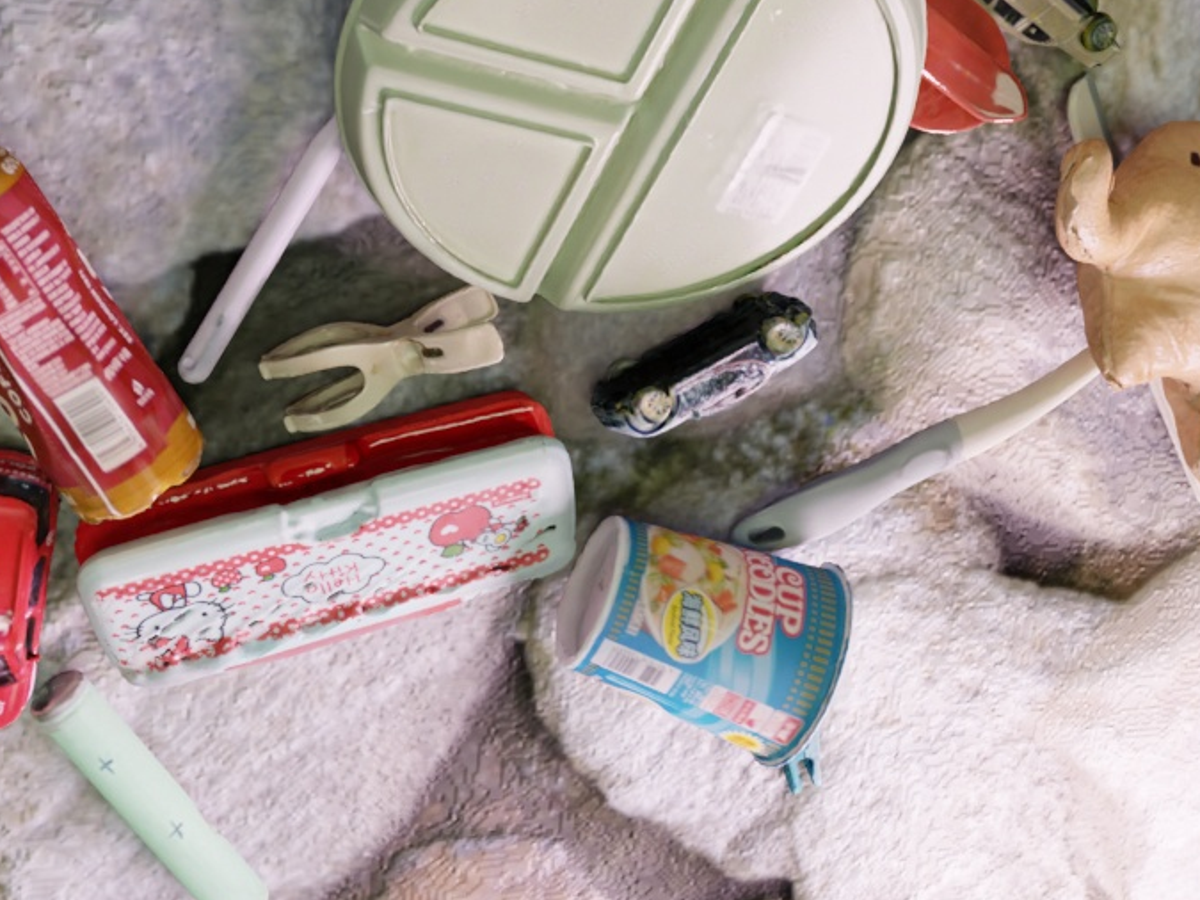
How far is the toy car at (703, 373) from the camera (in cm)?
71.4
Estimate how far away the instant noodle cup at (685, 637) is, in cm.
73.4
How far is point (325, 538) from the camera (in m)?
0.64
